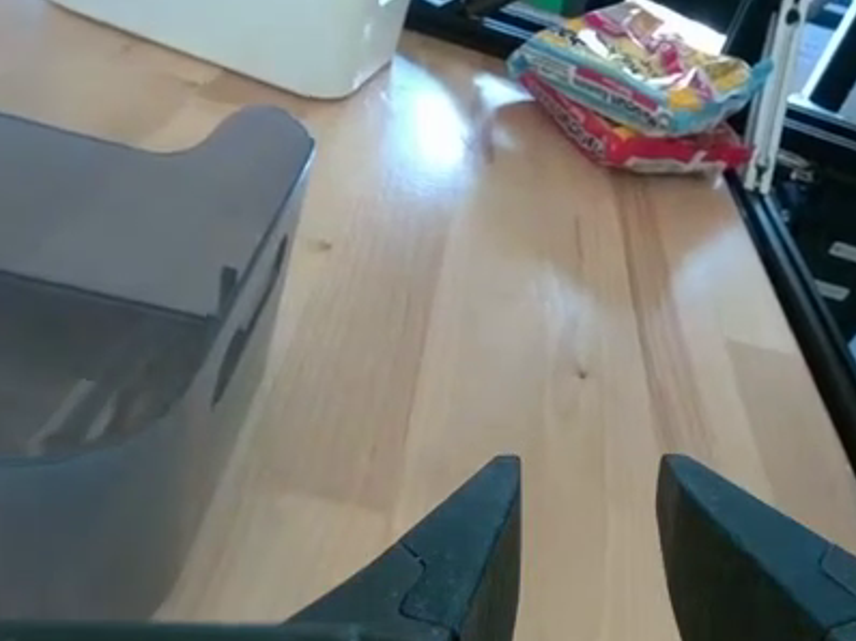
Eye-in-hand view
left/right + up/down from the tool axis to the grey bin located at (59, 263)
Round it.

left 6 inches, then up 0 inches

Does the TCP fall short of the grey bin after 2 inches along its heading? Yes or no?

yes

